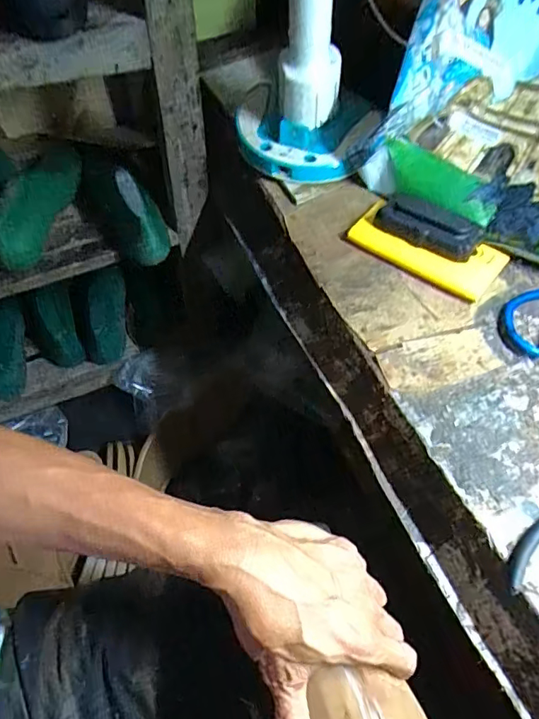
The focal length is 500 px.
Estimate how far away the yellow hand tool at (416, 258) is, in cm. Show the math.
Opposite edges: (361, 215), (494, 282)
Real size across the view ≈ 15.9 cm
Apparent size = √((494 - 361)² + (282 - 215)²) = 149 px
Distance from the camera = focal length × real size / apparent size = 500 × 15.9 / 149 = 53.4 cm
